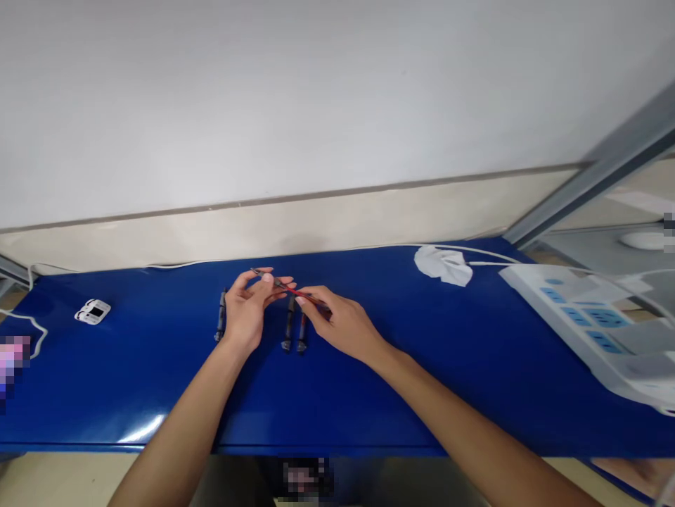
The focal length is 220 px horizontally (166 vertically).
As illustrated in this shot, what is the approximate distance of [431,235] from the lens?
60.1cm

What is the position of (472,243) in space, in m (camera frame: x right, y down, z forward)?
(0.268, -0.030, 0.657)

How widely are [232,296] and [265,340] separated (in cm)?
11.3

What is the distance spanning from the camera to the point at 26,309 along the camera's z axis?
0.295 m

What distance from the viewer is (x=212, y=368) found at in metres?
0.266

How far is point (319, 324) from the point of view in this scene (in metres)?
0.348

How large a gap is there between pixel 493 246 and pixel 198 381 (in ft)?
2.228

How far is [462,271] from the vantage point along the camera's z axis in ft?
1.663

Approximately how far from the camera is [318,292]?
365mm

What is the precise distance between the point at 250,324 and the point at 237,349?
45 millimetres

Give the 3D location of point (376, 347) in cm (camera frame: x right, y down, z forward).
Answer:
(4.4, 16.1, 34.4)

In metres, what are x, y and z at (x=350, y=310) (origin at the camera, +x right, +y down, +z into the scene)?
(0.013, 0.104, 0.346)

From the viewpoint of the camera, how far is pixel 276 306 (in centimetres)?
41.1

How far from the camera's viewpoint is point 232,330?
11.42 inches

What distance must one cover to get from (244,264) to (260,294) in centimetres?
19.9

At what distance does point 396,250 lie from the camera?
1.907 ft
